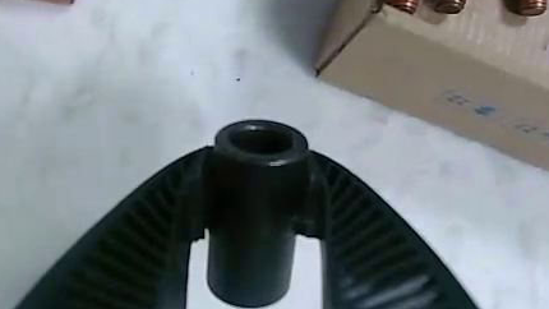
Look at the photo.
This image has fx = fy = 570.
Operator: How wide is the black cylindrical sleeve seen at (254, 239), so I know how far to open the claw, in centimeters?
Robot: 1.8 cm.
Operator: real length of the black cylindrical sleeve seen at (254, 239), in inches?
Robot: 1.6 in.
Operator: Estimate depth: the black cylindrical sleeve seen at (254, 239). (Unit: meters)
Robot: 0.123 m.
